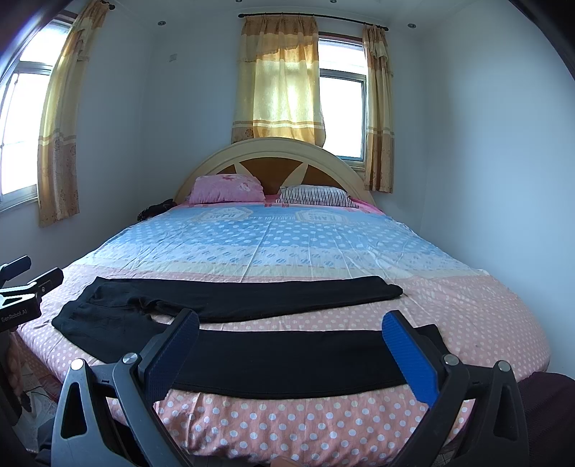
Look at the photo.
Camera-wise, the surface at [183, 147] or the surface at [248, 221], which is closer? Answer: The surface at [248, 221]
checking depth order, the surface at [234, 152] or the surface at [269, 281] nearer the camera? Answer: The surface at [269, 281]
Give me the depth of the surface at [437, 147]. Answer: 165.4 centimetres
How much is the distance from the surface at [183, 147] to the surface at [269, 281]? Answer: 196.3 centimetres
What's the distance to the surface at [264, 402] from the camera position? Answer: 24.4 centimetres
